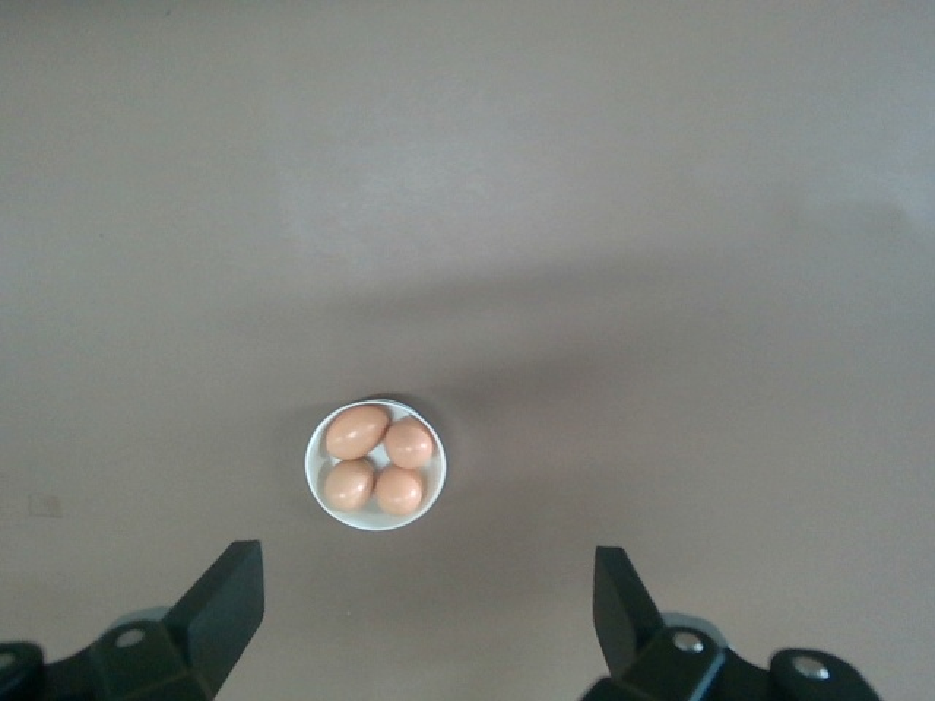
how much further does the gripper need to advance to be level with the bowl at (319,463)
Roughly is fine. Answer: About 332 mm along the axis.
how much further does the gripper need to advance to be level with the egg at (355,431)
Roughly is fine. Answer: About 320 mm along the axis.
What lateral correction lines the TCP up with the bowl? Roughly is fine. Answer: About 121 mm left.
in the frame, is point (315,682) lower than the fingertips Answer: Yes.
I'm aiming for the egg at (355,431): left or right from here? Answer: Going by the photo, left.
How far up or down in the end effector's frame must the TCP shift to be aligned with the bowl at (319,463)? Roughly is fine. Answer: Shift 77 mm down.
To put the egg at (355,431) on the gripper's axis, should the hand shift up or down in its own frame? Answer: Move the gripper down.
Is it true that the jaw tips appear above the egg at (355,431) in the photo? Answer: No.
